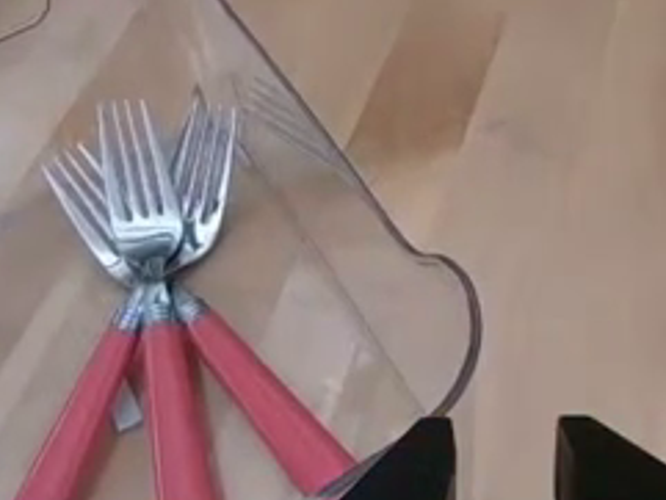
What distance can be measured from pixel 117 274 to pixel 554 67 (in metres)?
0.199

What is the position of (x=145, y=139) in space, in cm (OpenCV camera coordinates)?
(-8.1, -4.8, 40.4)

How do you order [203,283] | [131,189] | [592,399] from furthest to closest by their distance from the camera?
[131,189]
[203,283]
[592,399]

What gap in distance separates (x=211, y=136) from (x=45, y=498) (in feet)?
0.562

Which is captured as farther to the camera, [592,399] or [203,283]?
[203,283]

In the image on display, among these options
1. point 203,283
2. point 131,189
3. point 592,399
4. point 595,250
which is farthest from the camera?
point 131,189

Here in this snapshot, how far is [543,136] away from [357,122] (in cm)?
7.9

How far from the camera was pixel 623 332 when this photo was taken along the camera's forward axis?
293 millimetres

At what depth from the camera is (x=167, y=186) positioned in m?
0.370

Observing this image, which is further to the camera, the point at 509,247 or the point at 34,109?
the point at 34,109

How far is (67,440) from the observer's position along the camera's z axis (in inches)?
11.91

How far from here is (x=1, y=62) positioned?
465 mm

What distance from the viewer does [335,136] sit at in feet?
1.251

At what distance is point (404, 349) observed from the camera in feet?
1.011

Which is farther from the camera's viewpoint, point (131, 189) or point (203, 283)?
point (131, 189)

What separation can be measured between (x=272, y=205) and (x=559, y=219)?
0.375ft

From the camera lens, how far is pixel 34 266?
37.1cm

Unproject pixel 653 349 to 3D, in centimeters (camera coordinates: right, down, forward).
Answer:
(10.6, 3.3, 28.6)

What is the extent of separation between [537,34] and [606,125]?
65 millimetres

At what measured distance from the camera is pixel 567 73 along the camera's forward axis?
37.6 cm

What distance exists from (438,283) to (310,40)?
0.157 metres

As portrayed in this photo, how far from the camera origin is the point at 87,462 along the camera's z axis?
0.300m

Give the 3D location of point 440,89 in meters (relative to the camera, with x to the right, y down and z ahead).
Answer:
(0.047, -0.069, 0.386)
